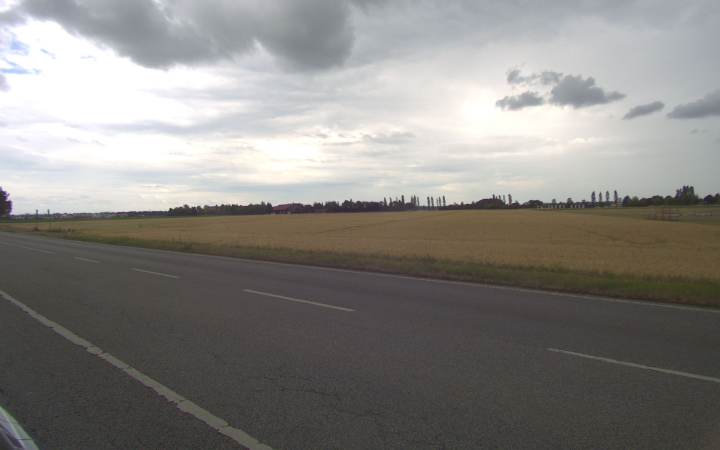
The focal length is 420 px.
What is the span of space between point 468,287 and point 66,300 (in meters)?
7.94

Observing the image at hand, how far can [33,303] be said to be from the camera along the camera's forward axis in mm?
7252

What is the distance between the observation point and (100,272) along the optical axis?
11.9 m

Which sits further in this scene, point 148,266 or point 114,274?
point 148,266

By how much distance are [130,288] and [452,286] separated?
23.3 feet

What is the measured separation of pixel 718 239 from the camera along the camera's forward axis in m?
25.5

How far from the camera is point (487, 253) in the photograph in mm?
15615

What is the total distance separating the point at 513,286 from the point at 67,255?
18.4 metres

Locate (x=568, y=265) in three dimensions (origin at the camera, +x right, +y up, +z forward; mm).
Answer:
(5926, -1115, 12275)

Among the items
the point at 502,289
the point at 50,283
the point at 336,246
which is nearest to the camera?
the point at 502,289

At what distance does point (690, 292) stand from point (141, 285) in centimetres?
1087

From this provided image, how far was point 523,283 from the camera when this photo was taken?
30.6ft

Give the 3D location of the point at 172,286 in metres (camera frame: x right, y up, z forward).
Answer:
(-4.22, -1.35, 9.26)

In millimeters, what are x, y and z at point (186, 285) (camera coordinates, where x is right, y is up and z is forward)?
(-3934, -1337, 9322)

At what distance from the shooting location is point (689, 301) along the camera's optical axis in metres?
7.47

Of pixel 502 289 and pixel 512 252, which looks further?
pixel 512 252

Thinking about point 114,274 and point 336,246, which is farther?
point 336,246

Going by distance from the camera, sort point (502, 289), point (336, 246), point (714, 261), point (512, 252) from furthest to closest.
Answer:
point (336, 246), point (512, 252), point (714, 261), point (502, 289)

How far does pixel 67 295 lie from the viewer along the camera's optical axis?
8105mm

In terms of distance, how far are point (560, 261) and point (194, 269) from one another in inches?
444

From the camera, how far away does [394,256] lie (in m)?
15.9

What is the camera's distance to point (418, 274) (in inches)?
433

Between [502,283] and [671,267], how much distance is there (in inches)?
219
